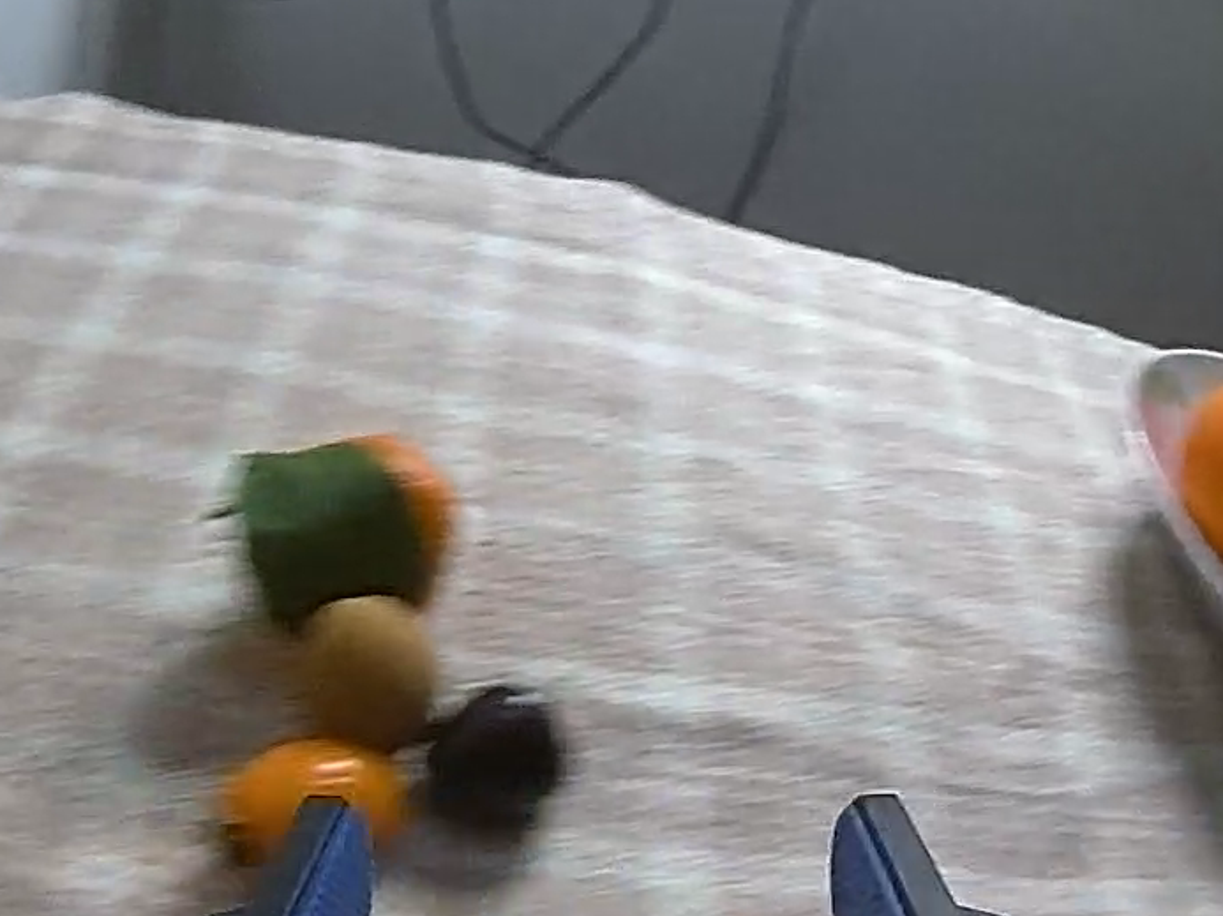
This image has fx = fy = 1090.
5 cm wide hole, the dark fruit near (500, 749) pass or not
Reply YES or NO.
YES
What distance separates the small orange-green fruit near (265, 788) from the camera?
16 cm or so.
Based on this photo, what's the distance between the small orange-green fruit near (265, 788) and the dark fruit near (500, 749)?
They're about 4 cm apart.
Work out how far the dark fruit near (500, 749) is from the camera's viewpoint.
Estimated at 18 cm.
